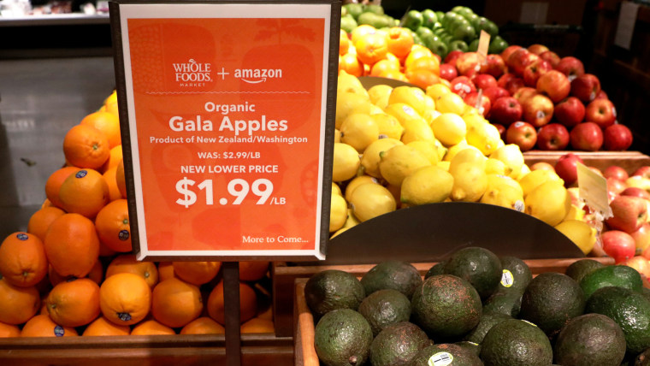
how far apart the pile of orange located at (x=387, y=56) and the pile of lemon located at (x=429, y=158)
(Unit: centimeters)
77.2
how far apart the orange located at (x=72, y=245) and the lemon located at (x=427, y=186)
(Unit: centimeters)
51.6
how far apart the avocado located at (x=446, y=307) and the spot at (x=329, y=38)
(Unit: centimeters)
34.1
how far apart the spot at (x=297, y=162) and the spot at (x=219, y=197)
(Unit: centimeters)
9.6
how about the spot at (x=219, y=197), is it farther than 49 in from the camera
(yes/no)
No.
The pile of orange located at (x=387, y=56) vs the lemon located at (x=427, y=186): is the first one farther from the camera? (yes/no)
Yes.
